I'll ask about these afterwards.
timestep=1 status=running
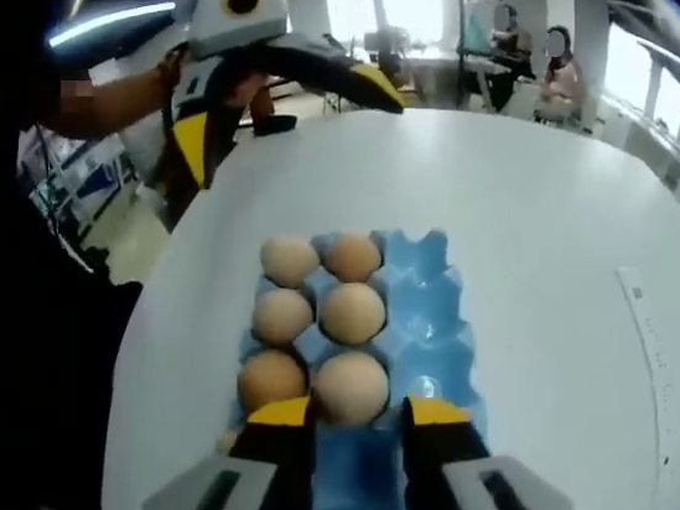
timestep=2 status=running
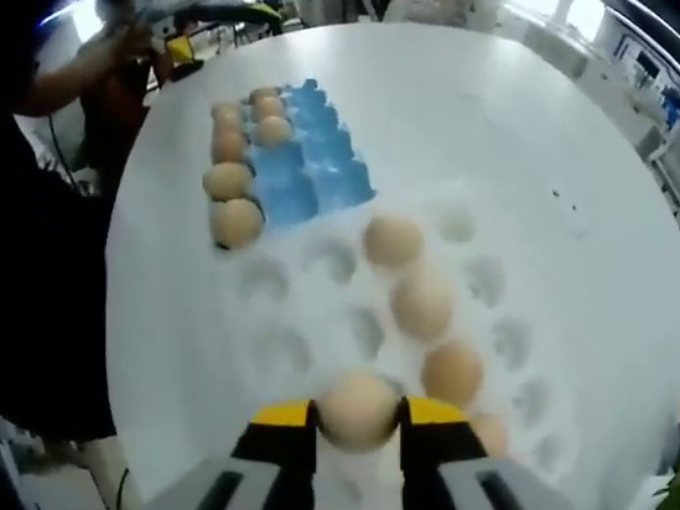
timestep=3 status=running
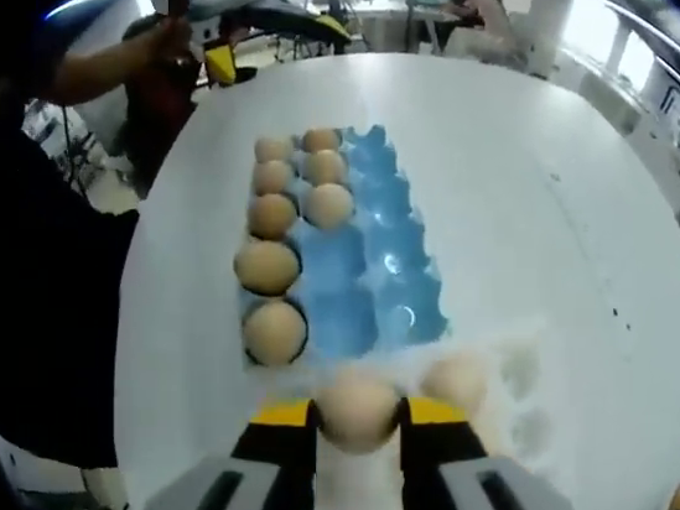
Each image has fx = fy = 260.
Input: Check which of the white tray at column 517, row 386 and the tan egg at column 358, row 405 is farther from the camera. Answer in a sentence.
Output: In this photo, of the white tray at column 517, row 386 and the tan egg at column 358, row 405, the more distant one is the white tray.
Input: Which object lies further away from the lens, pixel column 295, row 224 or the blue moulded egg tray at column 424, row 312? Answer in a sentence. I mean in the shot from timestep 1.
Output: Comparing the blue moulded egg tray at column 424, row 312 and pixel column 295, row 224, the more distant object is pixel column 295, row 224.
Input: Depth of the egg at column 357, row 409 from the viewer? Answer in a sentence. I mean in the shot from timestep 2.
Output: Along the camera's viewing axis, the egg at column 357, row 409 is 3.6 in out.
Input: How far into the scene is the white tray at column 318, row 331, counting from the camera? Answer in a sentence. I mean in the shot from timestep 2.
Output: In camera coordinates, the white tray at column 318, row 331 has a depth of 6.5 in.
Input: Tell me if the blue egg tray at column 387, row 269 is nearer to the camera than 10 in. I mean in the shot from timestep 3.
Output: yes
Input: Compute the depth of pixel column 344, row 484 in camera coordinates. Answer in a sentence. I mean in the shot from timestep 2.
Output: Along the camera's viewing axis, pixel column 344, row 484 is 4.9 in out.
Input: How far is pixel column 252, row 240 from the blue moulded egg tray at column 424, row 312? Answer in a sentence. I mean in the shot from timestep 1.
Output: Taking depth into account, pixel column 252, row 240 and the blue moulded egg tray at column 424, row 312 are 7.6 in apart.
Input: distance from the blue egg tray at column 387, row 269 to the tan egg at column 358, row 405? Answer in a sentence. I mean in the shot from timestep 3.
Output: A straight line from the blue egg tray at column 387, row 269 to the tan egg at column 358, row 405 would be 4.2 in long.
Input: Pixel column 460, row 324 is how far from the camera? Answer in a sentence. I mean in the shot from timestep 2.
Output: Relative to the camera, pixel column 460, row 324 sits at a depth of 6.1 in.
